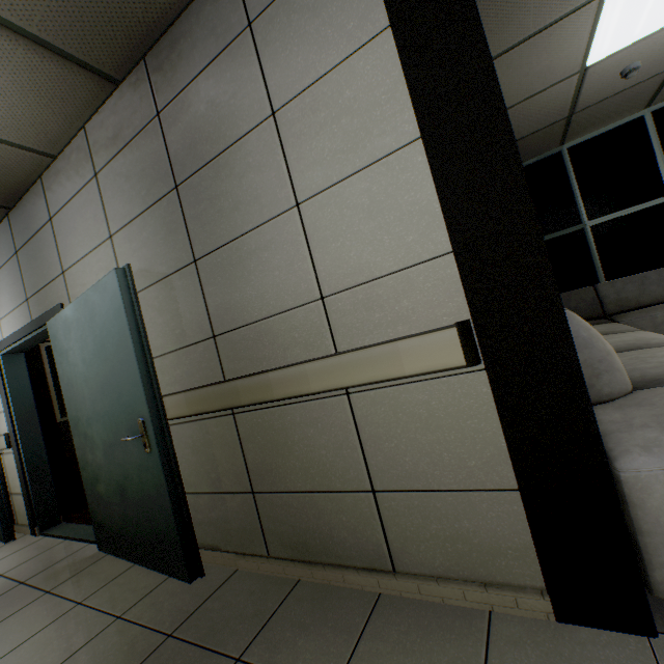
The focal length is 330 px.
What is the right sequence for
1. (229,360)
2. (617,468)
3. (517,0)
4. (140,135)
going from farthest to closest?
(517,0)
(140,135)
(229,360)
(617,468)

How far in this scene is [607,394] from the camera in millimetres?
1621

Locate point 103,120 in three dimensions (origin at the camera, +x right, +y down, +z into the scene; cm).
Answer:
(-165, -153, 240)

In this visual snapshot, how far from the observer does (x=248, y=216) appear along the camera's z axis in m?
1.83

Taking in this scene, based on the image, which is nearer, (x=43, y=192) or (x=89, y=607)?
(x=89, y=607)

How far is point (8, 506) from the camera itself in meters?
3.69

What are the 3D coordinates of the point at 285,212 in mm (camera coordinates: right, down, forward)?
(-238, -617, 1709)

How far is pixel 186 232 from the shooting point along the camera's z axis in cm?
209

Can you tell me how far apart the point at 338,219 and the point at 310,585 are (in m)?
1.92

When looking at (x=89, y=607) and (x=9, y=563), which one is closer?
(x=89, y=607)

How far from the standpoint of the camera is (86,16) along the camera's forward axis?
180cm

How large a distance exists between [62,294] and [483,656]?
3723 mm

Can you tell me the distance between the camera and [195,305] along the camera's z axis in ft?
6.91

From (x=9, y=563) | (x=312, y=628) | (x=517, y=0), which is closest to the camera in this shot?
(x=312, y=628)

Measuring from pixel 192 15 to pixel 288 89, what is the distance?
34.9 inches

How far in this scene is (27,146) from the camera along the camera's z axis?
8.36 feet

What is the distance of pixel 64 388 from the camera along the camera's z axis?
2857 millimetres

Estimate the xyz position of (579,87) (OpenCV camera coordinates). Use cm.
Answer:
(275, -272, 370)

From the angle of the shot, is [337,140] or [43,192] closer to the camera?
[337,140]

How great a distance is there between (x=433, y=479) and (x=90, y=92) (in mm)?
3175

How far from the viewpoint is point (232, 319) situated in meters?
1.96

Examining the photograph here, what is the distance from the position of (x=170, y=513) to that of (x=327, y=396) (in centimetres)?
133

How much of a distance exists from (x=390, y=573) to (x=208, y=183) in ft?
7.55
